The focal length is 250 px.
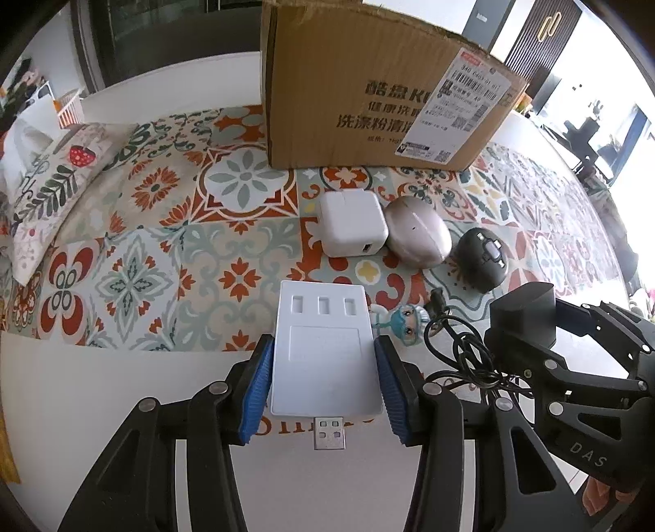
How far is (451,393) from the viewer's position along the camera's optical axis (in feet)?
0.231

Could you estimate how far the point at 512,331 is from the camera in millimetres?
102

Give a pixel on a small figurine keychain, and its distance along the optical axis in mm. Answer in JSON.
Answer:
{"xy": [403, 323], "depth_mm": 147}

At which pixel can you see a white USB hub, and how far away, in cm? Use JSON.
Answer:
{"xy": [325, 347], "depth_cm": 11.2}

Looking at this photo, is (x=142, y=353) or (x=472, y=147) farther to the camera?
(x=472, y=147)

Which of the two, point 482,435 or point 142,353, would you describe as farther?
point 142,353

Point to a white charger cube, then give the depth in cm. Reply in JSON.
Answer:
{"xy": [352, 225], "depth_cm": 16.5}

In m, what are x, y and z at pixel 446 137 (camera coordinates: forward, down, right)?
(0.196, -0.137, 0.118)

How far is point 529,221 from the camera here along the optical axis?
253 millimetres

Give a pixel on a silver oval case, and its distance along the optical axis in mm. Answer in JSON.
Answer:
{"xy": [418, 237], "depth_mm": 170}

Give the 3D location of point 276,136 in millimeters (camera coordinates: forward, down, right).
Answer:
(172, -111, -38)

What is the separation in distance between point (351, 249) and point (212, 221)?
0.111 metres

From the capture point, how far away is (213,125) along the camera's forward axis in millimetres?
233

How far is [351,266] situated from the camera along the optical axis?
184mm

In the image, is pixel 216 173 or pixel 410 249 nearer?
pixel 410 249

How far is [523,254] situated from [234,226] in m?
0.303

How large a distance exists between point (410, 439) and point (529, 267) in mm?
268

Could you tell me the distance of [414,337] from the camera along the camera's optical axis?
0.474 feet

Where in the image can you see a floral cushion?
[53, 188]

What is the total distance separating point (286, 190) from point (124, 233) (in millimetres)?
152

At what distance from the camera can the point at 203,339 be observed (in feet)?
0.486

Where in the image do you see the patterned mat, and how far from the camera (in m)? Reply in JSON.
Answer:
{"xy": [164, 246], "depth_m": 0.168}

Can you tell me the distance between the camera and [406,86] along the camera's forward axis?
14.0cm
